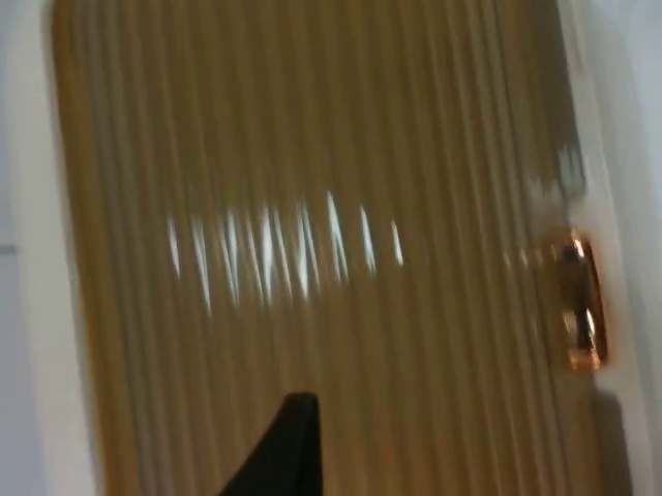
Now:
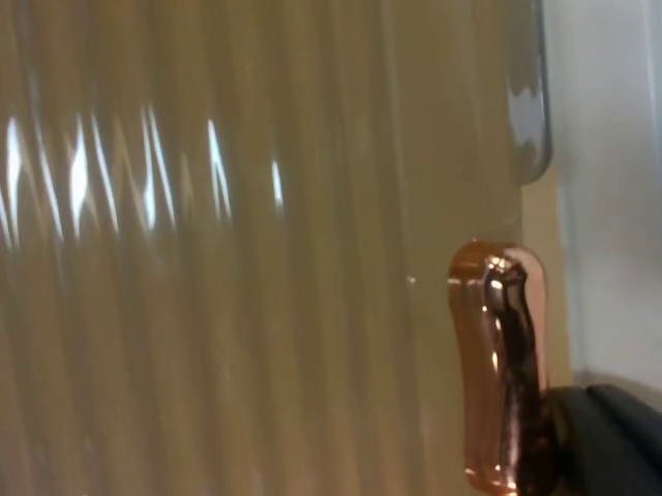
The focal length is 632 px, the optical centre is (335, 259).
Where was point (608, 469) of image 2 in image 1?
on the gripper
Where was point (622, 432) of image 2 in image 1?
on the gripper
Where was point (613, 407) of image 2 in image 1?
on the gripper
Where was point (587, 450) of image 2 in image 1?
on the gripper
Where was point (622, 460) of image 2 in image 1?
on the gripper
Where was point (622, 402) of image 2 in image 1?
on the gripper
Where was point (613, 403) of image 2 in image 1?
on the gripper
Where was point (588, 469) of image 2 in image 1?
on the gripper
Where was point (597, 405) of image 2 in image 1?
on the gripper
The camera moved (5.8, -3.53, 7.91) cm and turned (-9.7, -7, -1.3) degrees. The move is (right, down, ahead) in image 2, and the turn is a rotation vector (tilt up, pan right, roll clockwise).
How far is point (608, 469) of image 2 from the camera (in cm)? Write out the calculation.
In image 1: it moves with the camera, so can't triangulate
Depth by eye ≈ 8.7 cm
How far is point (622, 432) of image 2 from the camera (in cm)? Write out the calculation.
In image 1: it moves with the camera, so can't triangulate
Depth by eye ≈ 9.9 cm
